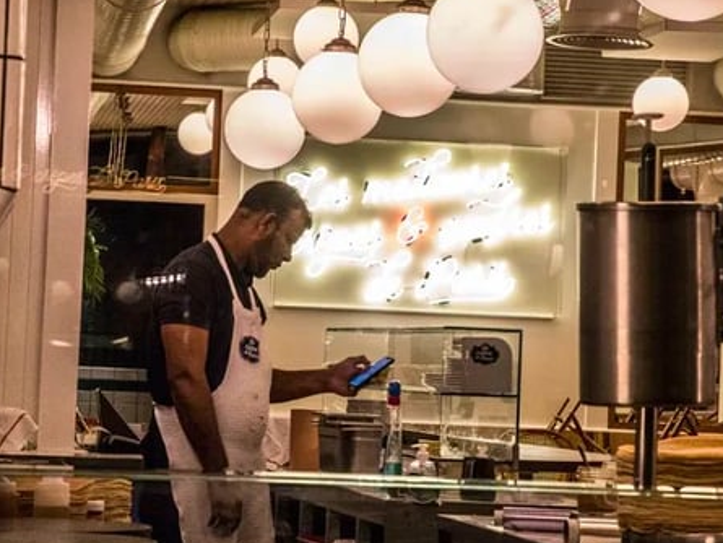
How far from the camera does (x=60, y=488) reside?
1.81m

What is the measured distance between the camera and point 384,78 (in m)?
4.56

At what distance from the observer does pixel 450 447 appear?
5381 millimetres

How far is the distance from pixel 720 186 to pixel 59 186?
782 cm

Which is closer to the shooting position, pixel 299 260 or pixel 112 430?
pixel 112 430

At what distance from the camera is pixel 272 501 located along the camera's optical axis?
174cm

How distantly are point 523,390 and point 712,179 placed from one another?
7.80 ft

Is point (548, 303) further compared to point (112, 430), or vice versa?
point (548, 303)

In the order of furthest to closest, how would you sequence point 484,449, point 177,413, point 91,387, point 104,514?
point 91,387 > point 484,449 > point 177,413 > point 104,514

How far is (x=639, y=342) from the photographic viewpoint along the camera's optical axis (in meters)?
2.18

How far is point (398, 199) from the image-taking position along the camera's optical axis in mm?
12028

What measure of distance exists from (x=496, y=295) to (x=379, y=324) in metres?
0.87

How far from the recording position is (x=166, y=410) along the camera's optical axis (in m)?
4.34

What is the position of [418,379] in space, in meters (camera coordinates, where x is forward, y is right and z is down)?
(5.77, 0.19, 0.36)

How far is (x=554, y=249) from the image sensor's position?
40.2ft

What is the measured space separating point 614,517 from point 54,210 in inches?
176

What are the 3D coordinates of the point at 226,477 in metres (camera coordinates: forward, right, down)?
(1.74, -0.13, 0.21)

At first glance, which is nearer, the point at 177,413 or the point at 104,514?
the point at 104,514

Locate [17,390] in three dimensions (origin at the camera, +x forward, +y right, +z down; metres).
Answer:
(6.14, -1.22, 0.42)

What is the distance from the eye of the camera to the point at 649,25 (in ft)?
29.6

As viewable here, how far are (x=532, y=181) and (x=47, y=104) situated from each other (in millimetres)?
6541

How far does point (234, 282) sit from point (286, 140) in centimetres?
151

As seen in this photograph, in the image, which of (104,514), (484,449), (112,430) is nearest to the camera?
(104,514)
